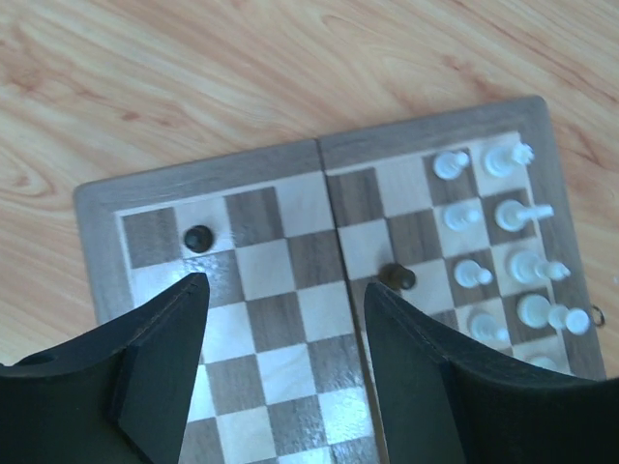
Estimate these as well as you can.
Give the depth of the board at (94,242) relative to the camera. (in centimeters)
23 cm

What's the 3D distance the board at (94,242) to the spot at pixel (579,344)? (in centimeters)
30 cm

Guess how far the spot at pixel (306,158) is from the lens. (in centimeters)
24 cm

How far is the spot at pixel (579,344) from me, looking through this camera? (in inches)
10 in

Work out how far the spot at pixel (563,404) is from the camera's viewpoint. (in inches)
2 in

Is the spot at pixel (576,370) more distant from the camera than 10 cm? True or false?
true

